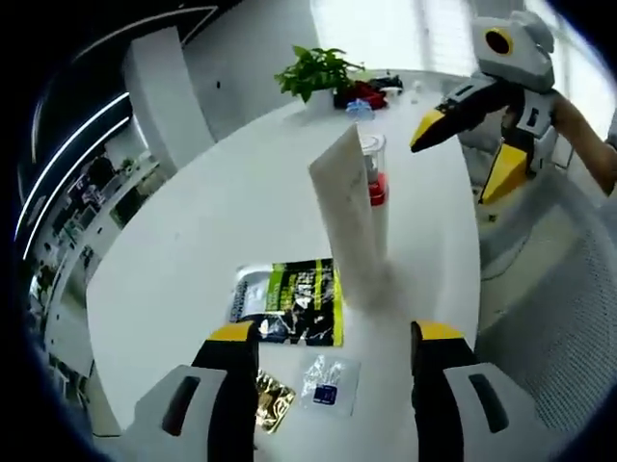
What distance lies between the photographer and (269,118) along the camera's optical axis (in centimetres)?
103.0

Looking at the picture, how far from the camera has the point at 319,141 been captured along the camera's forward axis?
0.577m

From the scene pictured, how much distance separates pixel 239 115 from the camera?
92.49 inches

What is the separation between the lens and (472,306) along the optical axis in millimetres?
191

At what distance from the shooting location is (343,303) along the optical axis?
0.761ft

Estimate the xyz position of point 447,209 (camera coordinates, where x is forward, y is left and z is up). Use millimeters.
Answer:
(303, -202, 48)

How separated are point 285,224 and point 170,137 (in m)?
2.524

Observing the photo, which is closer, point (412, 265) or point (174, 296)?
point (412, 265)

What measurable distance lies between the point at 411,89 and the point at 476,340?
1.685m

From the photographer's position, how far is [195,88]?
195.4cm

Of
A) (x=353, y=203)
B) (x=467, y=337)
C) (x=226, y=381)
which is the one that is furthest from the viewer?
(x=467, y=337)

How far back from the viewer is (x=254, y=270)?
287 millimetres

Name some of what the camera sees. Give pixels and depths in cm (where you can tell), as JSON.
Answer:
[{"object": "green-and-black sachet", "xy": [294, 299], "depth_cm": 24.4}, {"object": "white round counter", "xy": [193, 241], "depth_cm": 36.9}, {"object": "small clear packet", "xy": [325, 382]}]

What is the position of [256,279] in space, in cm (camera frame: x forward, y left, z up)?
(27.4, 10.2, -6.0)

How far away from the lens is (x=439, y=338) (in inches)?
3.16

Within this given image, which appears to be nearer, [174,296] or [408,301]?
[408,301]

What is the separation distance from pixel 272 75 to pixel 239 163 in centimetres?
218.3

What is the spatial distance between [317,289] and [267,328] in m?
0.080
